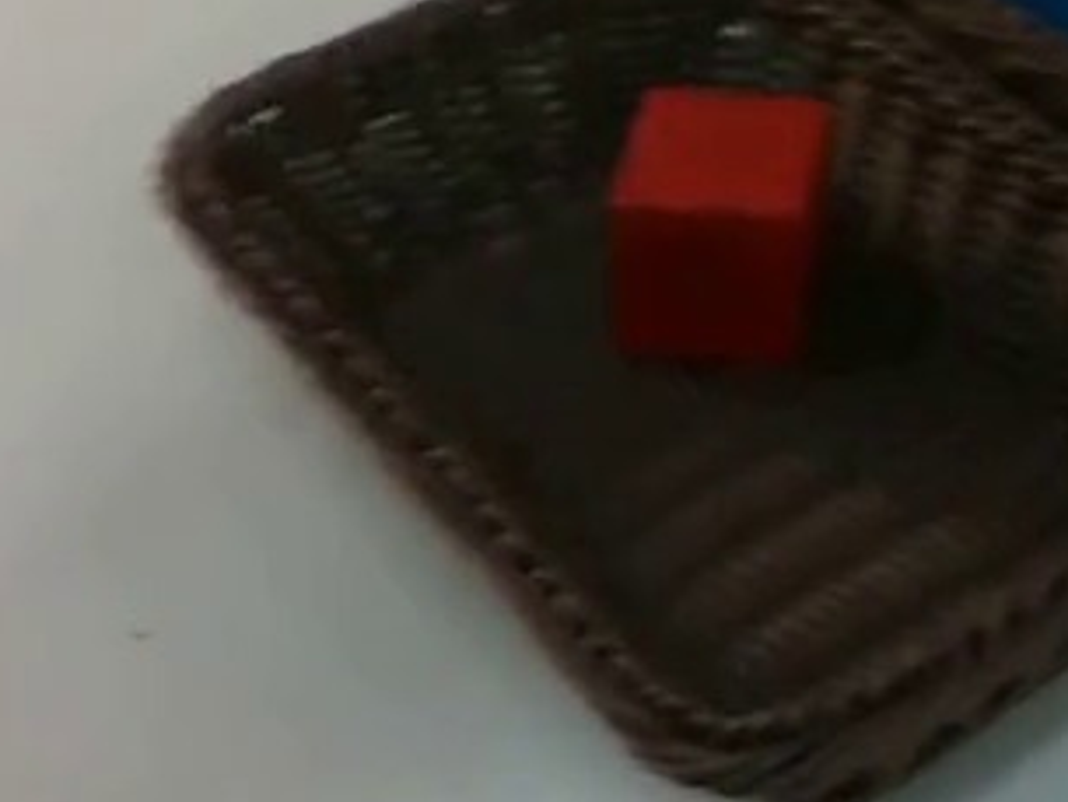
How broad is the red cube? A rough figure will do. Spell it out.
five centimetres
